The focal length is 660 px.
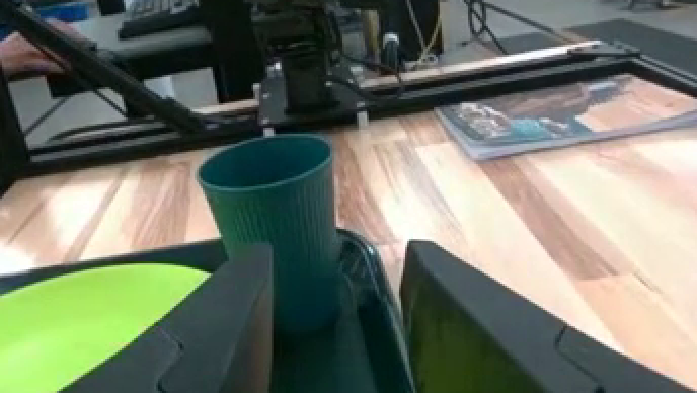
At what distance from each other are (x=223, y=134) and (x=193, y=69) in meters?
0.53

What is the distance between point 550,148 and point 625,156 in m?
0.07

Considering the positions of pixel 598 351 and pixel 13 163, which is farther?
pixel 13 163

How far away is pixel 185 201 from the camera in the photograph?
641mm

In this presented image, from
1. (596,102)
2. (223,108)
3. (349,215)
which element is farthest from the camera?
(223,108)

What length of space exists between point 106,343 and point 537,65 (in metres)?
0.62

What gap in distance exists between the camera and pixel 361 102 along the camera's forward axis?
2.533ft

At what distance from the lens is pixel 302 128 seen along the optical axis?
76.9 centimetres

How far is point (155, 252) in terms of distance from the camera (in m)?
0.51

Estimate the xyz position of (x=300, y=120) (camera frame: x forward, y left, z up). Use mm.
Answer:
(764, 58, 90)

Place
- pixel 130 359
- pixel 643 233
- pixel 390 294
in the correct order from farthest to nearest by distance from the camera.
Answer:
pixel 643 233, pixel 390 294, pixel 130 359

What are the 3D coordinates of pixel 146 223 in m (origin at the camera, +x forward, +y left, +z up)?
(0.604, 0.191, -0.026)

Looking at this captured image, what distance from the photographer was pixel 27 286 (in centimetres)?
46.4

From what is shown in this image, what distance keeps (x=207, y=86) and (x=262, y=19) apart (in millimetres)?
592

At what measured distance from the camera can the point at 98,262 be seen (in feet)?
1.65

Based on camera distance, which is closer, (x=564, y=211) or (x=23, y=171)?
(x=564, y=211)

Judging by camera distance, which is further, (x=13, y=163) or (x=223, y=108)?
(x=223, y=108)

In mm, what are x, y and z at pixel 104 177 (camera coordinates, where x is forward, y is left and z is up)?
(742, 287, 22)

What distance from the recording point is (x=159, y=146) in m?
0.79

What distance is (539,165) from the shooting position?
59.9 cm

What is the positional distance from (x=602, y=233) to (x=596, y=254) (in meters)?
0.03

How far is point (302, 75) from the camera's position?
0.75 m

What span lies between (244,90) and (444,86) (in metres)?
0.51
